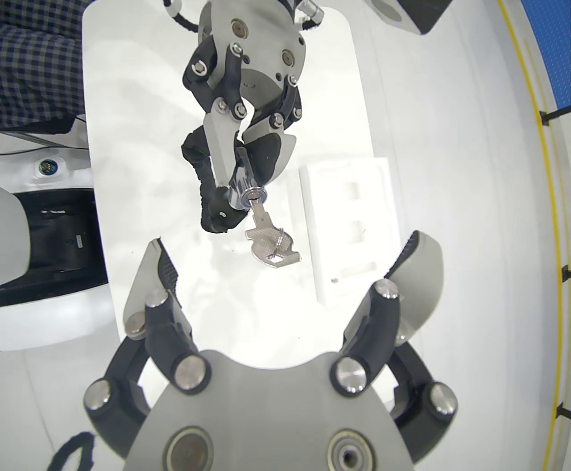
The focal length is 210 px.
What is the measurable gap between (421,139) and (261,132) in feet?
5.264

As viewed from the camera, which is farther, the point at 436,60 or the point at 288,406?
the point at 436,60

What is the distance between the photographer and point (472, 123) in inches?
59.06

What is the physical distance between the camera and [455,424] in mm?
1358

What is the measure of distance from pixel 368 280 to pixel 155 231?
0.459 meters

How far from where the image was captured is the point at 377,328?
0.228 feet

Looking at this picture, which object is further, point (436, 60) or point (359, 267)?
point (436, 60)

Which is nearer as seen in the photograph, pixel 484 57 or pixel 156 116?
pixel 156 116

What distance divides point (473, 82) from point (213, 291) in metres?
2.343

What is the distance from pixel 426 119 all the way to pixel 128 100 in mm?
1673

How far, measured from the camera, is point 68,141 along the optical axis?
0.593 m

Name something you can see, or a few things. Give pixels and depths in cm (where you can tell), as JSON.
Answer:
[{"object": "white foam tray", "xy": [345, 232], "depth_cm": 47.2}, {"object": "key", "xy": [270, 245], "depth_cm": 12.7}, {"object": "lock", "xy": [247, 189], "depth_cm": 14.5}, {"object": "checked shirt", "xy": [40, 58]}]

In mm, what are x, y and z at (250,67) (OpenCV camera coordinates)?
(-21, -104, 138)

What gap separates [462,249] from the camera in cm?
142.3

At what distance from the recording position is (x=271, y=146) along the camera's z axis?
158 mm

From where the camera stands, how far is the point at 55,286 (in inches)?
23.97

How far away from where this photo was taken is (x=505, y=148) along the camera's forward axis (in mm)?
1591

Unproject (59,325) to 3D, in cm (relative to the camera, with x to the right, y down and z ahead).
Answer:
(-64.8, 29.6, 57.0)
